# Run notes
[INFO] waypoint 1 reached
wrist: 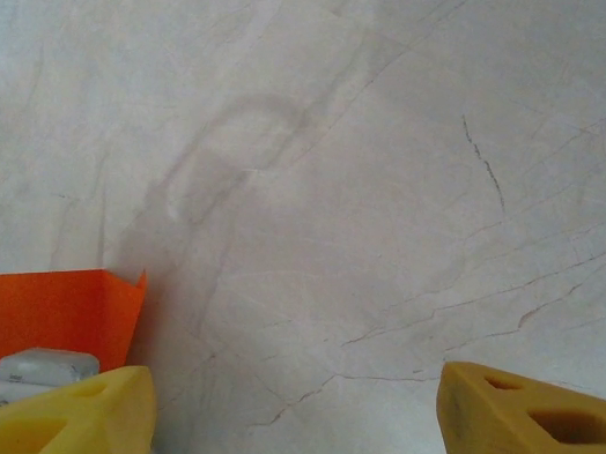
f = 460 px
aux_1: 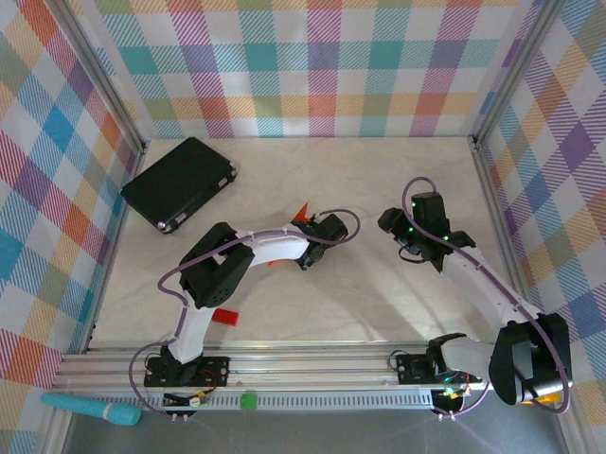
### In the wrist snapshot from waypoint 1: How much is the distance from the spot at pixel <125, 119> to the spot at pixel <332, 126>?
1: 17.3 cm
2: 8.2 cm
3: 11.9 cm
1

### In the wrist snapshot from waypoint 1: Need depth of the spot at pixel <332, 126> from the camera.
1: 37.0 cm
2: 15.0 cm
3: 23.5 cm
3

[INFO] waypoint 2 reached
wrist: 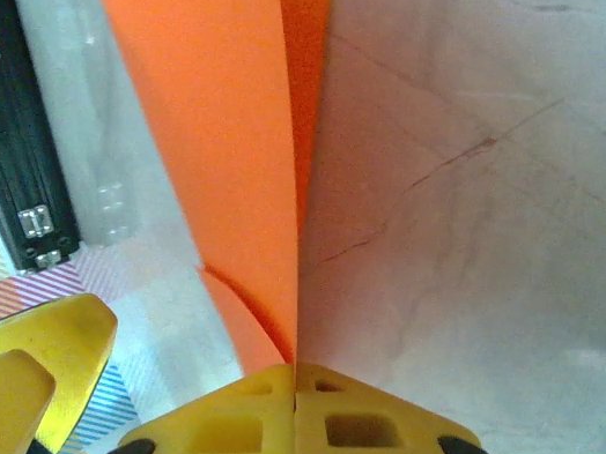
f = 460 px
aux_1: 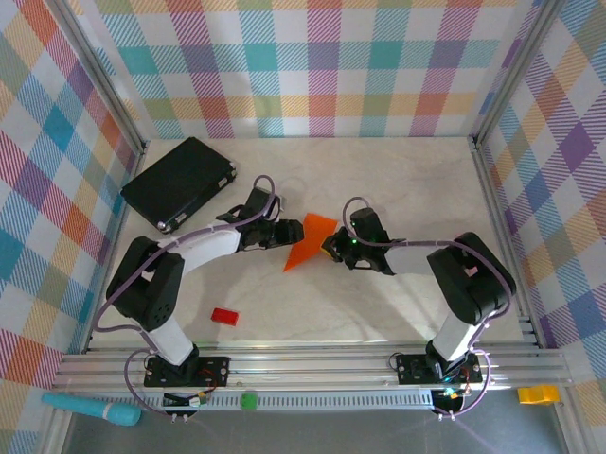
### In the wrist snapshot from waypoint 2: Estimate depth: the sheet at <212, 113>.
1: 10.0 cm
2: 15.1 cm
2

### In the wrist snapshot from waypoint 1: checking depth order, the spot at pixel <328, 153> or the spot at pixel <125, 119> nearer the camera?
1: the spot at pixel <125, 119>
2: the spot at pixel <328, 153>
2

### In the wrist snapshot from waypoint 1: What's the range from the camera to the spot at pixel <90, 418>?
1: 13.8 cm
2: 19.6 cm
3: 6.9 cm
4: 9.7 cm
3

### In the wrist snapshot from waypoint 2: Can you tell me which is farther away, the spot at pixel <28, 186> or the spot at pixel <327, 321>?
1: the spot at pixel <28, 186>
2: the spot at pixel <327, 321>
1

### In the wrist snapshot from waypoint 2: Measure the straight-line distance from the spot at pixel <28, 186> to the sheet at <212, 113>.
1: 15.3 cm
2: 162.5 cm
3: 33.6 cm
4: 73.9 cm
3

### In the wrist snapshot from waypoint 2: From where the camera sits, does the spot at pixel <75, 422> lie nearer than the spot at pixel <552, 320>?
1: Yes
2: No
2

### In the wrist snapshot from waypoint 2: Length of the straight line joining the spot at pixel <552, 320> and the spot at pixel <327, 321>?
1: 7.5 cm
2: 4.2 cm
1

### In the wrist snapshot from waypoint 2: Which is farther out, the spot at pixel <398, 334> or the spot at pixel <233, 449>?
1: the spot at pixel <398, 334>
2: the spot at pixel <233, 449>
1

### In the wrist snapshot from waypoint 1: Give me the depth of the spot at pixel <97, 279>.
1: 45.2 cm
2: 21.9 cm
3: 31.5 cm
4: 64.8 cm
3

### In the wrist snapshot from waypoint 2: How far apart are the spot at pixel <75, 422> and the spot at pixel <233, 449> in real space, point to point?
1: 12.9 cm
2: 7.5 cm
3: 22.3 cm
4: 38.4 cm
1

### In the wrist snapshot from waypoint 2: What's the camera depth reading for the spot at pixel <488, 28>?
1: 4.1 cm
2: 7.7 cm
2

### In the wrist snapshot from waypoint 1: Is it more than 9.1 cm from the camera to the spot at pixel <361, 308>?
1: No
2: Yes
2

